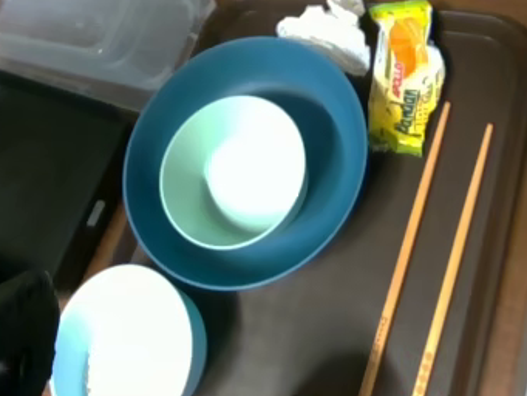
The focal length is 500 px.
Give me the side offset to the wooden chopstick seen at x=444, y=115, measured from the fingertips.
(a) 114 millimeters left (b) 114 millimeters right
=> b
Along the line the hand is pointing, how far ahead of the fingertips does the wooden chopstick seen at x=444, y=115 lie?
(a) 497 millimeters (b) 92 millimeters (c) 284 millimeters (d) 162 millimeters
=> c
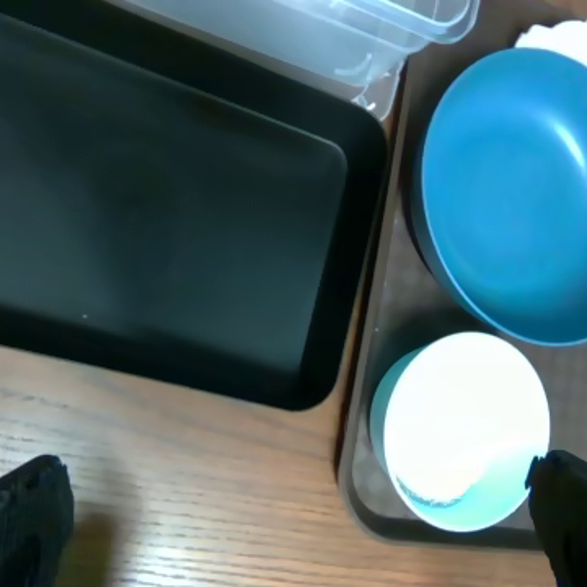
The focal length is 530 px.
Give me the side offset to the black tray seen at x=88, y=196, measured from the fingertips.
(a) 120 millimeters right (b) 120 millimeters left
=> b
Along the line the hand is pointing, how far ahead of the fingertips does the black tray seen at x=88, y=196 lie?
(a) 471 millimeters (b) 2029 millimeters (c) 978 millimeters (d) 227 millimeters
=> d
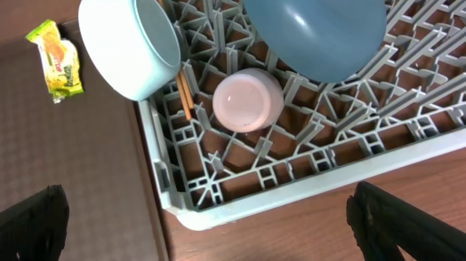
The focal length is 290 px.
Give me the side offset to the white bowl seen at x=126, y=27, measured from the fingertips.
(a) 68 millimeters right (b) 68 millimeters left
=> b
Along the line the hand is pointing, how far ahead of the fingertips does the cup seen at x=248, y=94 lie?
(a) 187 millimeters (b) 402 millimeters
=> a
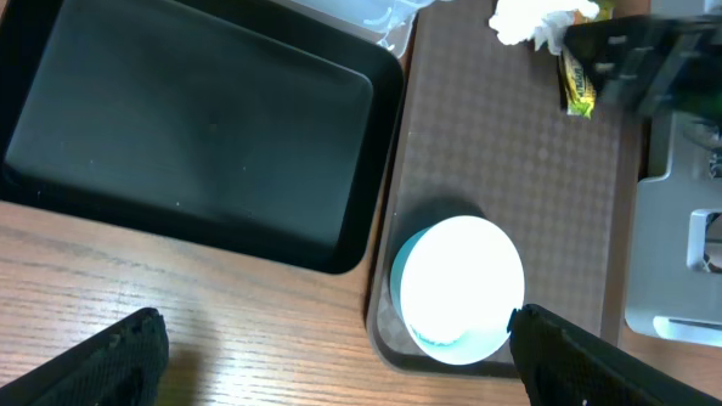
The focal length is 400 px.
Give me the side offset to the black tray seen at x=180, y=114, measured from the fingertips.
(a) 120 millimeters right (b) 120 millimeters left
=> b
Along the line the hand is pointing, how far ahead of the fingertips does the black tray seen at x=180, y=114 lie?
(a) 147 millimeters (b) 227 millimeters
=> b
